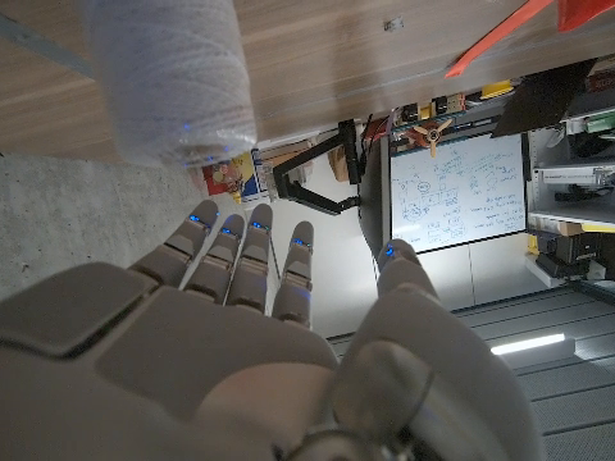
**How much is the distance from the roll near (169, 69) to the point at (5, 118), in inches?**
12.9in

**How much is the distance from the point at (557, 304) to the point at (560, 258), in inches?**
20.0in

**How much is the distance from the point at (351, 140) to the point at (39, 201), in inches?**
26.1in

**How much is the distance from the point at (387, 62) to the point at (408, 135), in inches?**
28.8in

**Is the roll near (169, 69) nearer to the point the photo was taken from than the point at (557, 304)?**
Yes

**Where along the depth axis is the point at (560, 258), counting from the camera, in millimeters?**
2232mm

